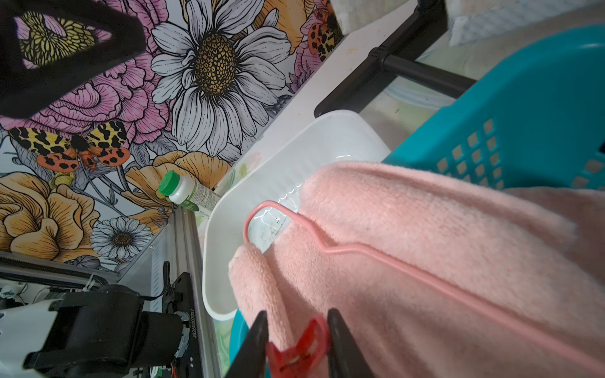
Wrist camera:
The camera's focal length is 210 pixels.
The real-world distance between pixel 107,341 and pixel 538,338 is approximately 33.9cm.
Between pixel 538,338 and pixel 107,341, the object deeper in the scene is pixel 107,341.
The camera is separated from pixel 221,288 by 26.7cm.
